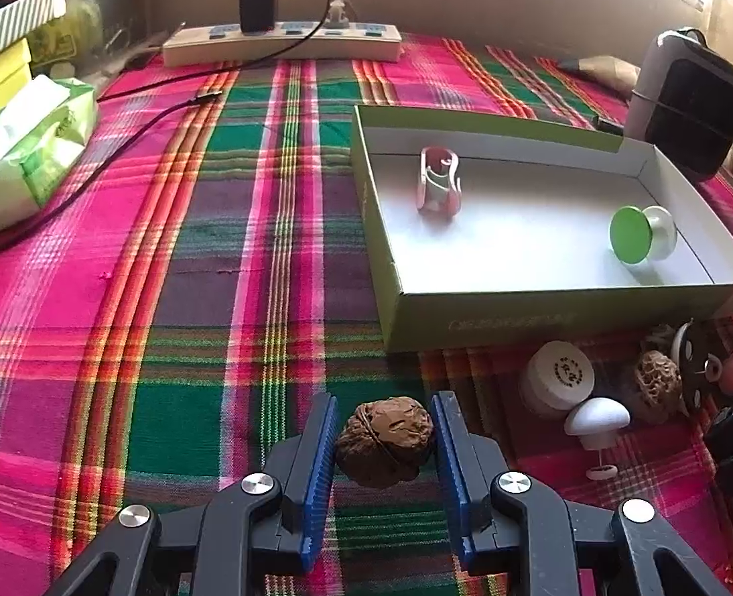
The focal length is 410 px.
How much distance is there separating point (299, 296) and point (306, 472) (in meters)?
0.101

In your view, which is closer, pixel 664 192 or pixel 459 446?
pixel 459 446

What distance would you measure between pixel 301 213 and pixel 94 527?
17.6 cm

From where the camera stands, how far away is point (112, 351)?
150 mm

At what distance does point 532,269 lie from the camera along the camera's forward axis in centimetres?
19.7

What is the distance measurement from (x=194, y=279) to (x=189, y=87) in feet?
0.800

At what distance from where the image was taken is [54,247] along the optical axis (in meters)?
0.183

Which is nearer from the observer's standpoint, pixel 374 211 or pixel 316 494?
pixel 316 494

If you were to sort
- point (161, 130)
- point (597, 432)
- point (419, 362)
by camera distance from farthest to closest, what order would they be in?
point (161, 130)
point (419, 362)
point (597, 432)

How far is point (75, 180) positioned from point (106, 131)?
0.214 ft

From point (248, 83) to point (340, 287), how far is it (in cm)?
25.2

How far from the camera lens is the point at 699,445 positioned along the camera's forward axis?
0.458 feet

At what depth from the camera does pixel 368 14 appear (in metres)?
0.497

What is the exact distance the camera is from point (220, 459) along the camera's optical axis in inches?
5.10

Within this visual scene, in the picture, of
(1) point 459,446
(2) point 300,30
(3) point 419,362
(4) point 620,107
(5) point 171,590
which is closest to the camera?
(5) point 171,590

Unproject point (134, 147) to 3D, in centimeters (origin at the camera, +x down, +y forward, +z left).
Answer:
(-10.5, 24.3, 16.4)

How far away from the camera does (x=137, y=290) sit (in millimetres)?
171

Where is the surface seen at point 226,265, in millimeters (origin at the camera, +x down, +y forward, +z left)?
(-15, 184, 65)

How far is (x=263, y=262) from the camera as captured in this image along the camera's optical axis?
0.187 meters

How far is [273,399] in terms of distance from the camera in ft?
0.479

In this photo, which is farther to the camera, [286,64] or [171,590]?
[286,64]

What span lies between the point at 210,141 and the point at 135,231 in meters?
0.092

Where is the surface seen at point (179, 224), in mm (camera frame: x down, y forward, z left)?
(-39, 200, 99)
